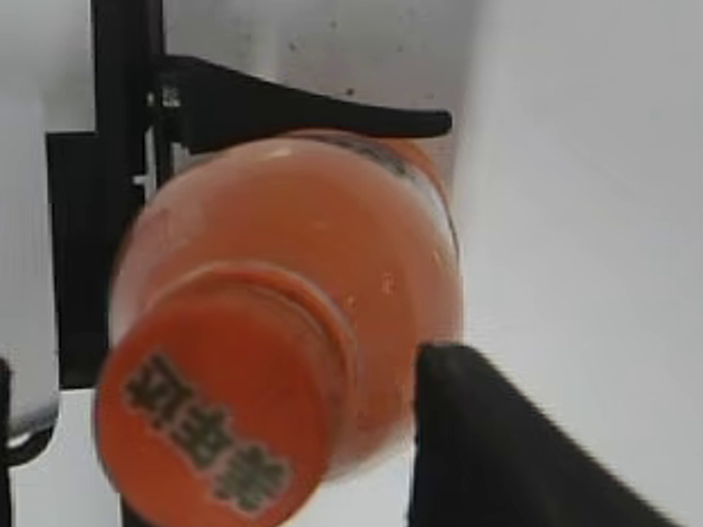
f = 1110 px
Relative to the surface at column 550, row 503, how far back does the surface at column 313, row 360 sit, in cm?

3.2cm.

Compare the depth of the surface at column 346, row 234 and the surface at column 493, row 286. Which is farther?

The surface at column 493, row 286.

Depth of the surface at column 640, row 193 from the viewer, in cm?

35.6cm.

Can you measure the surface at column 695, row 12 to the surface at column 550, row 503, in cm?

28.4cm.

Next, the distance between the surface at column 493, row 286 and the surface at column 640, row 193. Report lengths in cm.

5.3cm.

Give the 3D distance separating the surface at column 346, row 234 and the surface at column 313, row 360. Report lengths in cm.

3.6cm.

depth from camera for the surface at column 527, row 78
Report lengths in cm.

35.0cm.

